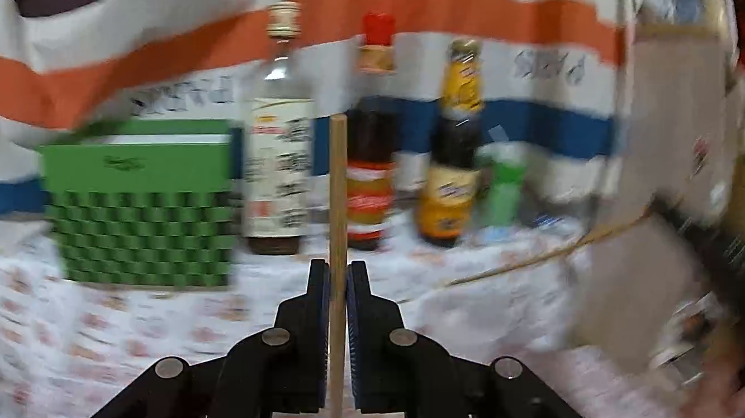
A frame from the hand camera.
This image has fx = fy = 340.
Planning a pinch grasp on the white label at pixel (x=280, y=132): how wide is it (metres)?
0.064 m
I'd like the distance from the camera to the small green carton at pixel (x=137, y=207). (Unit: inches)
9.8 in
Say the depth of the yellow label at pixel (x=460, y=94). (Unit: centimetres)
35.3 cm
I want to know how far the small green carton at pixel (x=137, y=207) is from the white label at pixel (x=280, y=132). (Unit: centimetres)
14.7 cm
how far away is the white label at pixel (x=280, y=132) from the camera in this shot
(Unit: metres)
0.318 m
